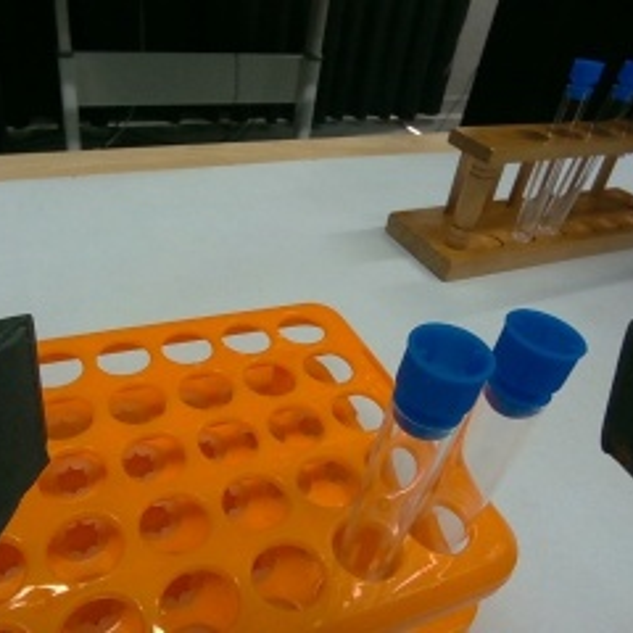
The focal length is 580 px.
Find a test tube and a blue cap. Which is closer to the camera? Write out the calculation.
Test tube: at (584, 72), depth ~ 33.3 cm
Blue cap: at (444, 370), depth ~ 10.9 cm
Depths: 10.9 < 33.3
Answer: blue cap
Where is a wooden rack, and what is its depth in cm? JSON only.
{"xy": [457, 236], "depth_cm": 35.5}
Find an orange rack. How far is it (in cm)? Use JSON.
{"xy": [217, 410], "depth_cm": 18.2}
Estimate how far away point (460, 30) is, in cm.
255.2
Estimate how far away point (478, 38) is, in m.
2.648
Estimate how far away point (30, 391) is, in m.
0.082
